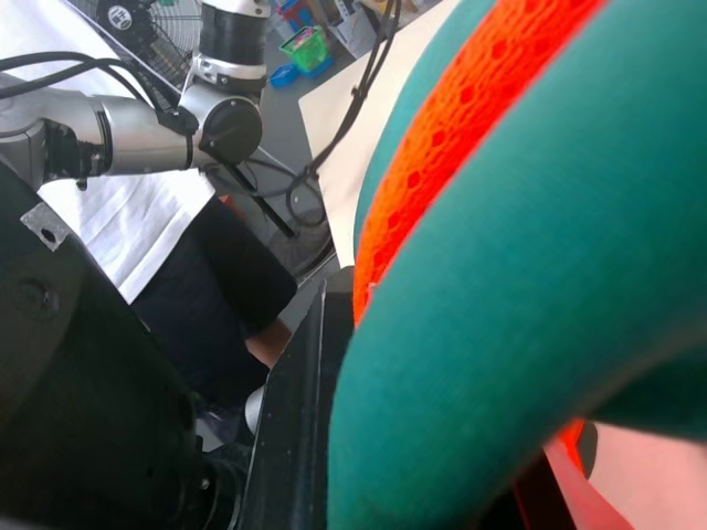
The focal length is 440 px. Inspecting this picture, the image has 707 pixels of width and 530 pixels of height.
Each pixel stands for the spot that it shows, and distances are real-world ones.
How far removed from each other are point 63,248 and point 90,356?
0.07 meters

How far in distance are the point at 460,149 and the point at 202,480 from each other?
37.9 cm

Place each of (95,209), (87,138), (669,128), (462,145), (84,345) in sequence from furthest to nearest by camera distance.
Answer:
(95,209) → (87,138) → (84,345) → (462,145) → (669,128)

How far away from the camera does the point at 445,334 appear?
0.05m

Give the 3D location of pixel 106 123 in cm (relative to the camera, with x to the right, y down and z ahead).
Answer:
(-19.3, -11.4, 34.6)

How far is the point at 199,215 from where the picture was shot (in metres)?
0.76

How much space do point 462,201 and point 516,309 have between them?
0.01 metres

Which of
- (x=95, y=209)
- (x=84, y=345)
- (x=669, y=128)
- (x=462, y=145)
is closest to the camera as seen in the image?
(x=669, y=128)

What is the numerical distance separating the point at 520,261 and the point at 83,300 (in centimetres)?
27.3

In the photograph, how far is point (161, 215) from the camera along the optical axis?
28.17 inches

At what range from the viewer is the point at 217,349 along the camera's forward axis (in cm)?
75.4

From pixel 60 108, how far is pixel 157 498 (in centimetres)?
29.1

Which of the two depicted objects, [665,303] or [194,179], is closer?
[665,303]

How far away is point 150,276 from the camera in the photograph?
688 millimetres

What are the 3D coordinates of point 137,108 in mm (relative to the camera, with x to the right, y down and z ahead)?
(-179, -133, 368)

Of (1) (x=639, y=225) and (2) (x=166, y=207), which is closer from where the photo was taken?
(1) (x=639, y=225)

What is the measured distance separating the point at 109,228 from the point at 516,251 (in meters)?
0.75

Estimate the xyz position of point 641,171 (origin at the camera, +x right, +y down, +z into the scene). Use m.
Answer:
(0.029, -0.009, 0.043)

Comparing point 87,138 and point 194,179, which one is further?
point 194,179

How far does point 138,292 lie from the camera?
678 millimetres

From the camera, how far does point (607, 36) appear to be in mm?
45

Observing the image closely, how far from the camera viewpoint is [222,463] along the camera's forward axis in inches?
15.25

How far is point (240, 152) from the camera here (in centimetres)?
42.8
